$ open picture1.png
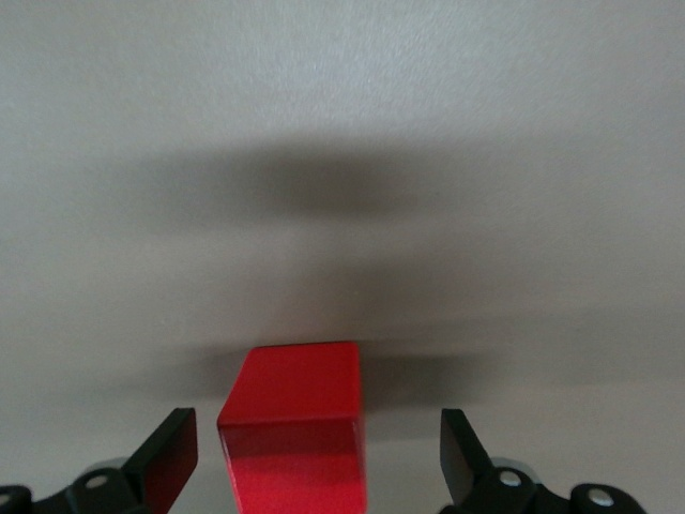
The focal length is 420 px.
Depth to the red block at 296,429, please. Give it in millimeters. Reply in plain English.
It's 132 mm away.
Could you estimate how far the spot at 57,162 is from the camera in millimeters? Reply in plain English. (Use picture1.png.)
Maybe 152 mm.
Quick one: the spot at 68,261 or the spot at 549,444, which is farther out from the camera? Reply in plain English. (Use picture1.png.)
The spot at 549,444.
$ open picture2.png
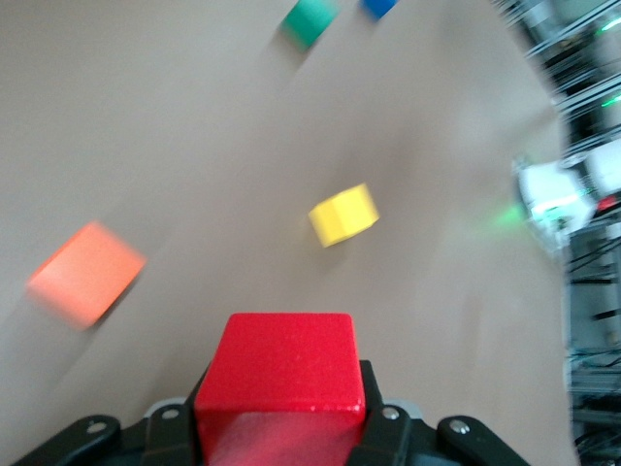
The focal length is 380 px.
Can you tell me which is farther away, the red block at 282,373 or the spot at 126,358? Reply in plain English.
The more distant is the spot at 126,358.
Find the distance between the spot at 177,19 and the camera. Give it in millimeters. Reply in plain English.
Roughly 427 mm from the viewpoint.
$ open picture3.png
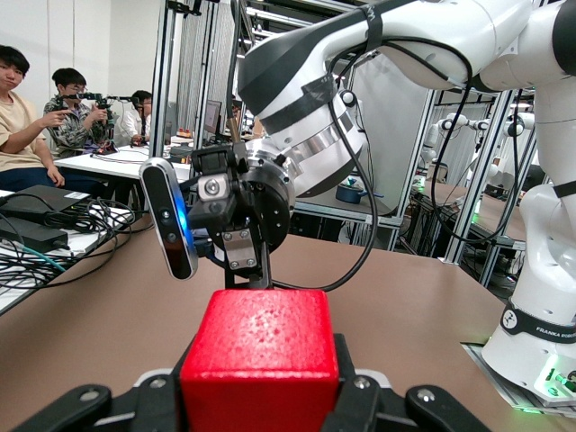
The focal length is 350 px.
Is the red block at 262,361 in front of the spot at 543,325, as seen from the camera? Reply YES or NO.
YES
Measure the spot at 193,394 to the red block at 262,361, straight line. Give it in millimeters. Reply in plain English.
I'd say 22 mm.
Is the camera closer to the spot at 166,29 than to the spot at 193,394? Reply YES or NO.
NO
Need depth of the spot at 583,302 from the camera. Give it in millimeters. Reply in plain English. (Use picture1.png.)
169 mm.
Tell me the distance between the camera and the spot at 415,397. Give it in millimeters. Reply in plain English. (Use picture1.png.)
Roughly 185 mm.
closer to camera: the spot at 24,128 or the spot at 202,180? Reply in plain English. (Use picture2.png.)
The spot at 24,128, it seems.
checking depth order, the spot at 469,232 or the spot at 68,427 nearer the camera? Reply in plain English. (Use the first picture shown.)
Looks like the spot at 469,232.
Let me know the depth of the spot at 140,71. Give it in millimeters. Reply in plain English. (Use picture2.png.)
Its depth is about 382 mm.
